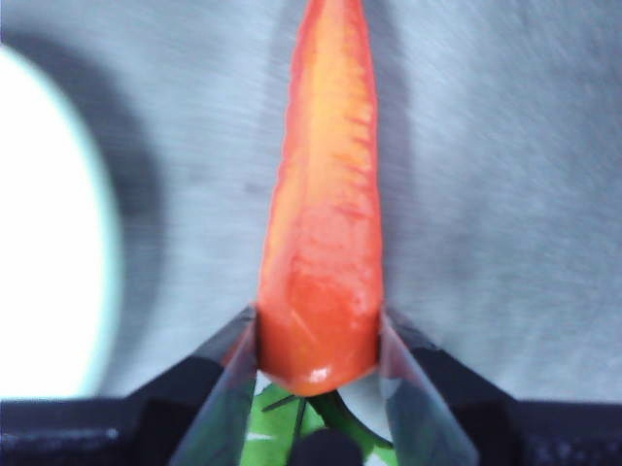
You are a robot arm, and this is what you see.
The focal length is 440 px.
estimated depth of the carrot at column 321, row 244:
124 millimeters
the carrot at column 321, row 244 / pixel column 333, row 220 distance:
8 millimeters
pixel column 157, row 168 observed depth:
188 millimeters
